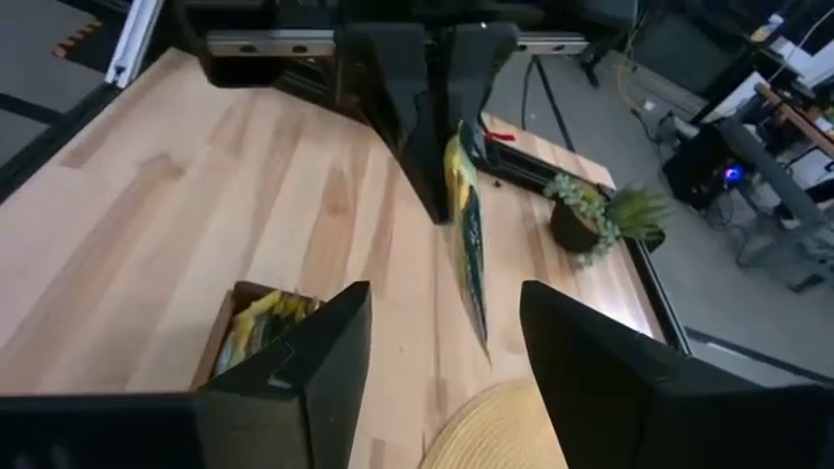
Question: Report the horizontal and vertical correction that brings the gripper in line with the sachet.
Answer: The offset is 0.7 centimeters right and 0.1 centimeters up.

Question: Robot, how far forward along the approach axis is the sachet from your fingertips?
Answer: 3.6 centimeters more.

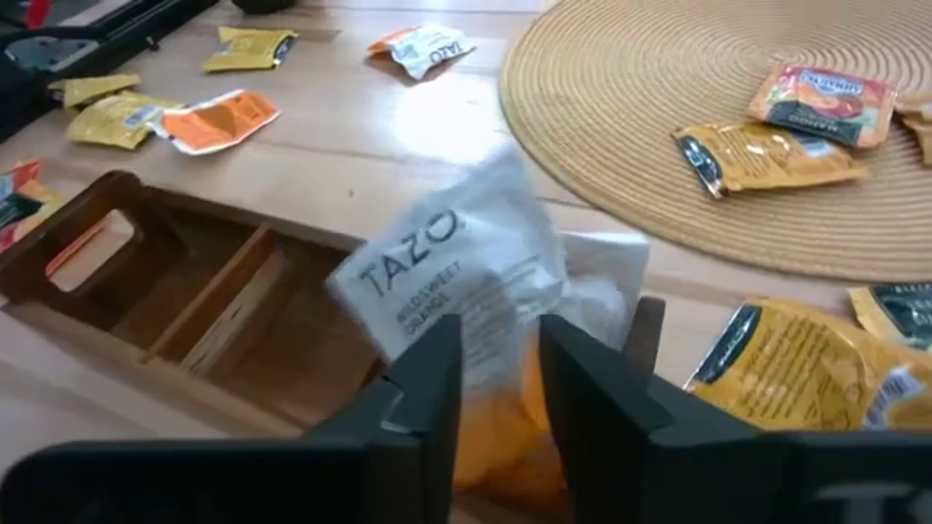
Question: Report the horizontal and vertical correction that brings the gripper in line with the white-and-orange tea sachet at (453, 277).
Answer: The offset is 1.3 centimeters left and 1.1 centimeters up.

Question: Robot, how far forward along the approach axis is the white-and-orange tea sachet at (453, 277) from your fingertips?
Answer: 0.9 centimeters more.

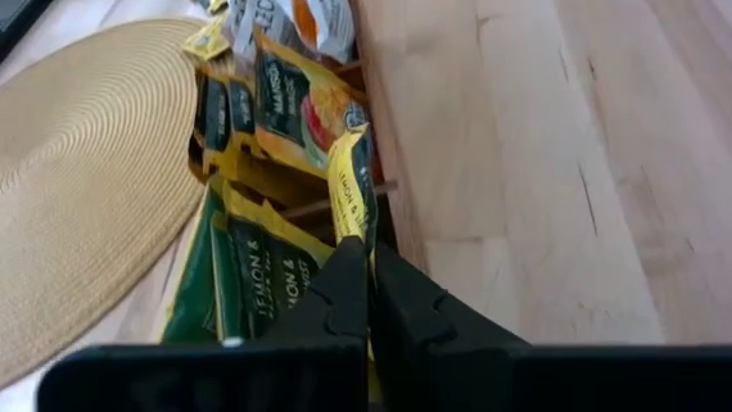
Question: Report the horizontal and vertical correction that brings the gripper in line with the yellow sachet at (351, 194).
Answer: The offset is 0.5 centimeters left and 1.3 centimeters up.

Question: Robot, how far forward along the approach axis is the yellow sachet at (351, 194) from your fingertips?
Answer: 1.3 centimeters more.

